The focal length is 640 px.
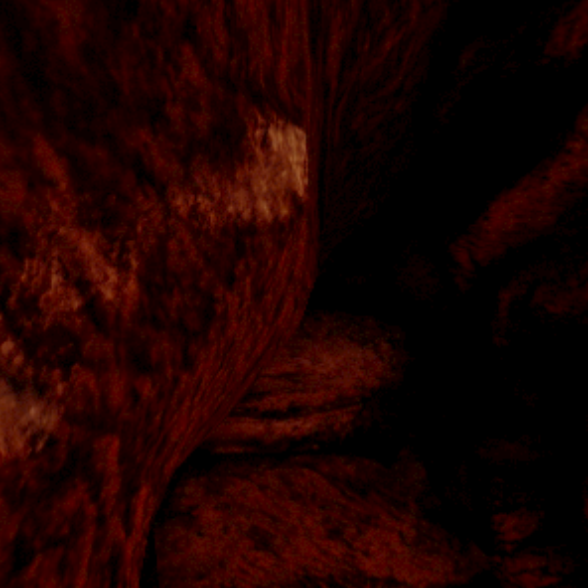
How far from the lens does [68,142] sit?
2155 millimetres

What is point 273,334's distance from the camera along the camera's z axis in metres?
3.86

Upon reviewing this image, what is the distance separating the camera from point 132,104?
239 cm

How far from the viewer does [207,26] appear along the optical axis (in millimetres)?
2688

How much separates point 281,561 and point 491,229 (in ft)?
15.7

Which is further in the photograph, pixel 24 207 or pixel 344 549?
pixel 344 549

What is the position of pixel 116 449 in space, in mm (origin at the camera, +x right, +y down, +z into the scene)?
(-726, 615, 2585)

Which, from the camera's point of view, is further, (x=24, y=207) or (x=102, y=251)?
(x=102, y=251)

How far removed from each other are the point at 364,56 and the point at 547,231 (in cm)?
293

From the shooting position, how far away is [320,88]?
460cm

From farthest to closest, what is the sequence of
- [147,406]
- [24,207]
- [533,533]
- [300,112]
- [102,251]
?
[533,533] > [300,112] > [147,406] > [102,251] > [24,207]

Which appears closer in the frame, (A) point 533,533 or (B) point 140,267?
(B) point 140,267

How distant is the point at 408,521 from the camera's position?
8.77m

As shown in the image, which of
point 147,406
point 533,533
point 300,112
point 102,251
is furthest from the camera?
point 533,533

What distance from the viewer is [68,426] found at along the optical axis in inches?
86.3

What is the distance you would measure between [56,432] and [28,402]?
158 millimetres

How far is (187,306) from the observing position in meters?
2.83

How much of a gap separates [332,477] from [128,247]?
271 inches

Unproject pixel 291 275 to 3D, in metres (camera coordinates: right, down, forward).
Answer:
(-0.03, -0.12, 3.64)

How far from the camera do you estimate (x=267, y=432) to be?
27.8ft

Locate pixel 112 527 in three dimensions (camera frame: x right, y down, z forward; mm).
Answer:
(-830, 1030, 2922)

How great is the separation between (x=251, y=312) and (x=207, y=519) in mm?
5734

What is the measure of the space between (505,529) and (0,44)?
8.02 meters
